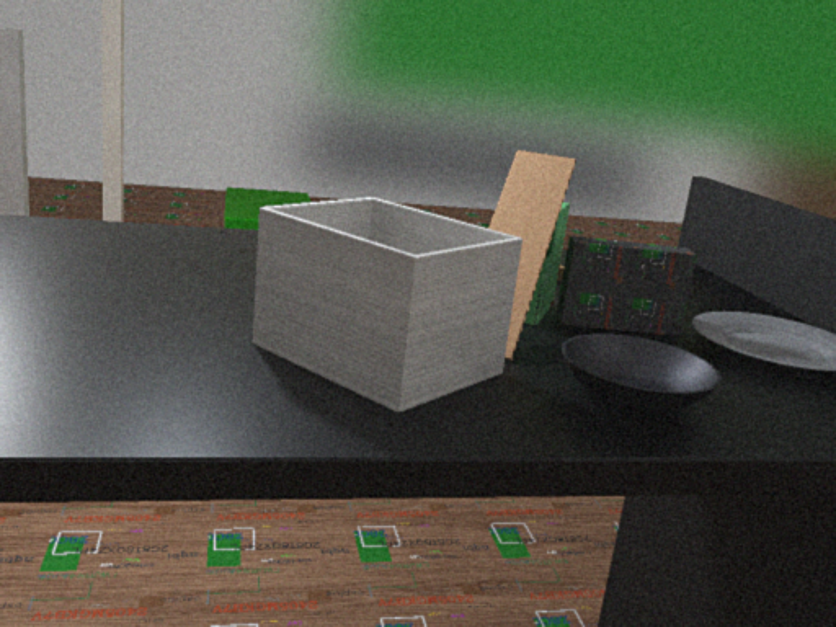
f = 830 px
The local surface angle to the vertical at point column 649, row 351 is 33 degrees.
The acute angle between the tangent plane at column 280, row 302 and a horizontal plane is 90 degrees.
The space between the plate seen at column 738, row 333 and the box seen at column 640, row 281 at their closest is 1.0 cm.
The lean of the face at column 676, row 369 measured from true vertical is 41 degrees.
